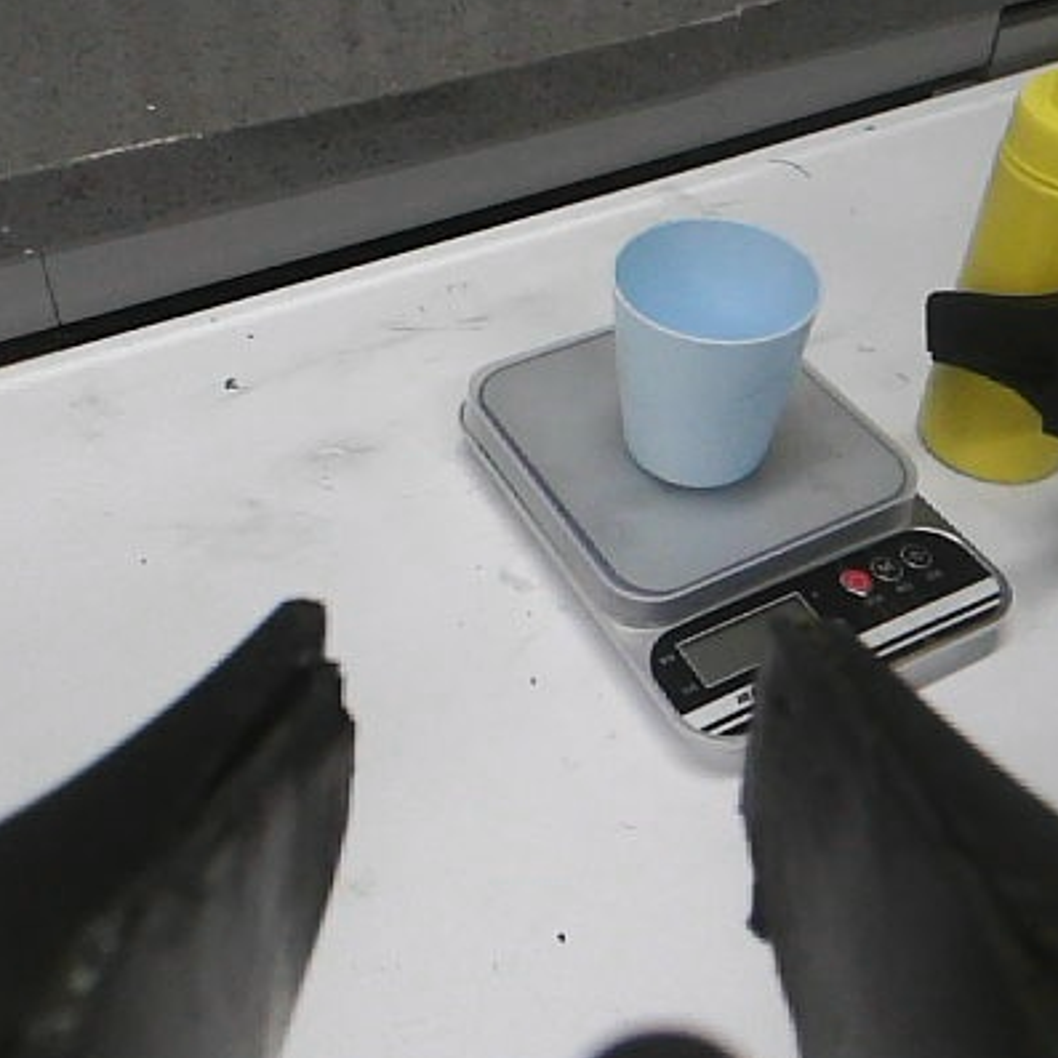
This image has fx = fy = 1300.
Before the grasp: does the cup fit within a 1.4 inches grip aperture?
no
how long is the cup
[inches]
4
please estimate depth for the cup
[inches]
20
